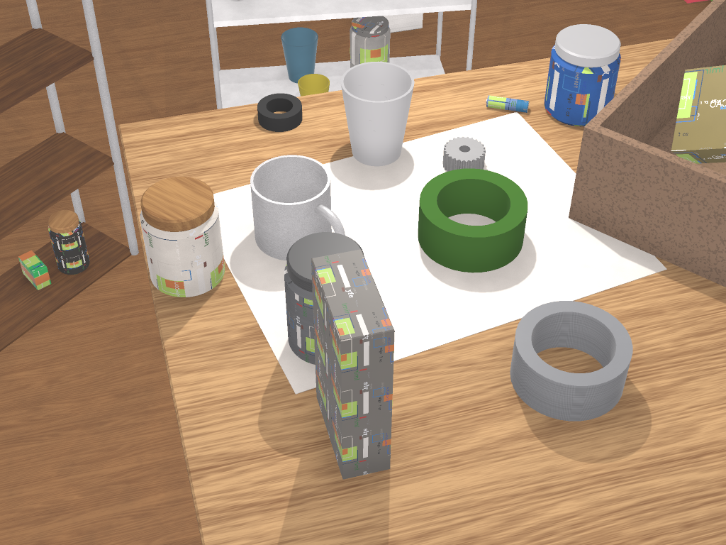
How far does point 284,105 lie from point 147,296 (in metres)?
1.199

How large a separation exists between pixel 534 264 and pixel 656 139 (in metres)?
0.271

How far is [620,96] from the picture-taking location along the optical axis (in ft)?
3.739

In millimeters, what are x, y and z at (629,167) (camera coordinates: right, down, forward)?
(267, -105, 1094)

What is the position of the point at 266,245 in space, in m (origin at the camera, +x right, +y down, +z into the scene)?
(-0.099, -0.028, 1.128)

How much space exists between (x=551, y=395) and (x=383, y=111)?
38.6 cm

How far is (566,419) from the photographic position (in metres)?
0.978

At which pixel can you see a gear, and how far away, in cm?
(464, 154), 122.7 cm

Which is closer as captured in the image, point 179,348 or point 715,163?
point 179,348

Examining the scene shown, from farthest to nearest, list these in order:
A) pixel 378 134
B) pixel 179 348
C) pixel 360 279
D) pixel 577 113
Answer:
pixel 577 113
pixel 378 134
pixel 179 348
pixel 360 279

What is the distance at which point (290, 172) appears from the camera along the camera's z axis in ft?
3.777

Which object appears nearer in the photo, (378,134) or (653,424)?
(653,424)

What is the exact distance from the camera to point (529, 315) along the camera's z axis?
3.308 ft

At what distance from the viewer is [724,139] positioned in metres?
1.127

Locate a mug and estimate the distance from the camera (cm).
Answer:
(291, 217), 109.1 cm

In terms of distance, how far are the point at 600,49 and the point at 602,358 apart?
1.338ft

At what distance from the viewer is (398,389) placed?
3.297ft

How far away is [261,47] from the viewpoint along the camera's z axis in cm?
318.1

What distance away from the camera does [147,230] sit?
3.412 feet
